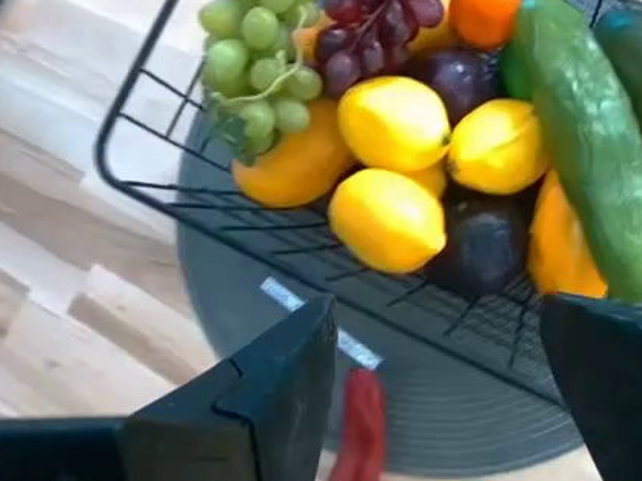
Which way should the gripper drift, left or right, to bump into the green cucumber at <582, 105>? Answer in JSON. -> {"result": "right"}
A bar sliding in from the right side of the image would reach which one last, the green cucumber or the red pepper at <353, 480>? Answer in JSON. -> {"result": "the red pepper"}
